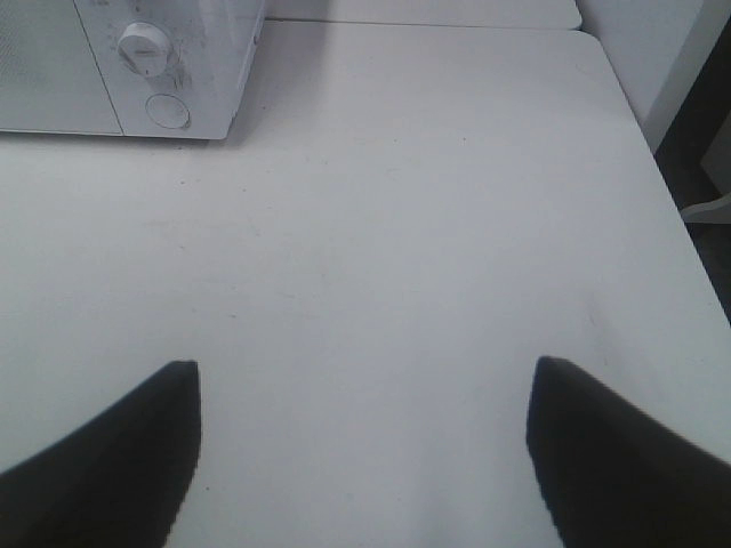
width of the round button, in cm?
3.6 cm
How far into the scene is the round button, counting from the camera, in cm?
49.1 cm
